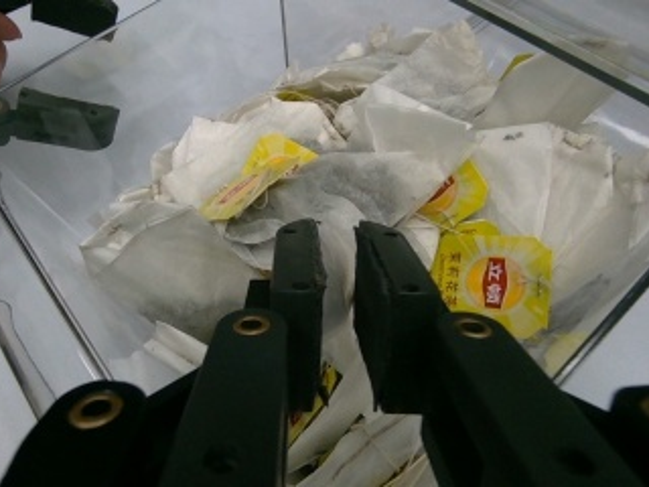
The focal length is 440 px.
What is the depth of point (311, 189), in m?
0.135
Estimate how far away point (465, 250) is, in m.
0.132
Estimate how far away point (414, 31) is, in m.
0.171
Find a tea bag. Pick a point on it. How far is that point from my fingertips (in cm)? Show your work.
Where the fingertips would meet: at (334, 268), depth ≈ 11.2 cm
Tea bag: at (161, 258), depth ≈ 12.3 cm
Forward = object depth − fingertip depth = 12.3 − 11.2 = 1.1 cm
Right of the fingertips ≈ -4.7 cm
Down from the fingertips ≈ -0.2 cm
Total distance = √(forward² + right² + down²) = √(1.1² + (-4.7)² + (-0.2)²) = 4.8 cm
